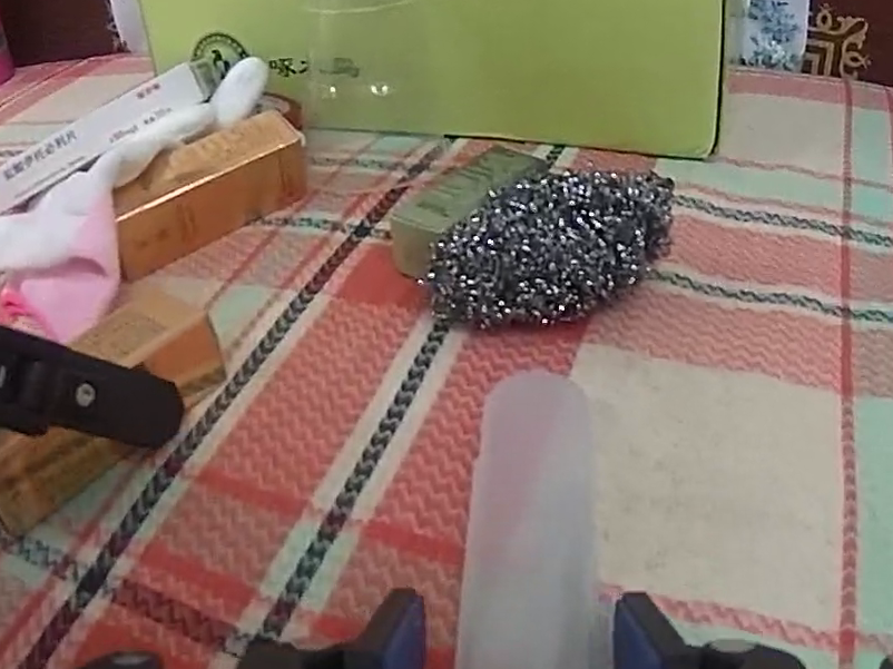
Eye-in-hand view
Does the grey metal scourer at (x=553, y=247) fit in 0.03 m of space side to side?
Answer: no
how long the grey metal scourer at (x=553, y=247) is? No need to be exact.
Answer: 0.07 m
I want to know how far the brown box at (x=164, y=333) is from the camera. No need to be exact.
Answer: 0.21 m
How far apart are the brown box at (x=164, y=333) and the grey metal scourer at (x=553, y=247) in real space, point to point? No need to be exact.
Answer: 0.11 m
